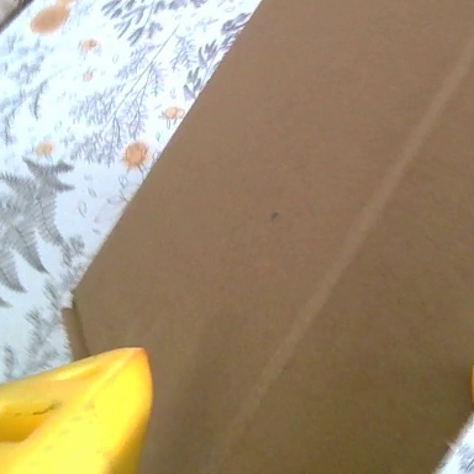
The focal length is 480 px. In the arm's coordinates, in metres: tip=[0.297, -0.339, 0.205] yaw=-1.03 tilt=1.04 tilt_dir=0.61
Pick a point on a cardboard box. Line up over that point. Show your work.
Cardboard box: at (383, 177)
Going straight down, the gripper lands at: (325, 396)
Offset right in the image: about 0.019 m
Offset up in the image: about 0.053 m
Image right, in the arm's axes = (cos(yaw), sin(yaw)) = (cos(-1.03), sin(-1.03)) = (0.515, -0.857)
Image up, in the arm's axes = (-sin(yaw), cos(yaw)) = (0.857, 0.515)
Move = offset right * image right + offset up * image up = 0.019 * (0.515, -0.857) + 0.053 * (0.857, 0.515) = (0.055, 0.011) m
New position = tip + move = (0.297, -0.339) + (0.055, 0.011) = (0.352, -0.328) m
Distance to move = sqrt(0.055^2 + 0.011^2) = 0.056 m
Lined up already (within 0.02 m)? 0.056 >= 0.02, so no
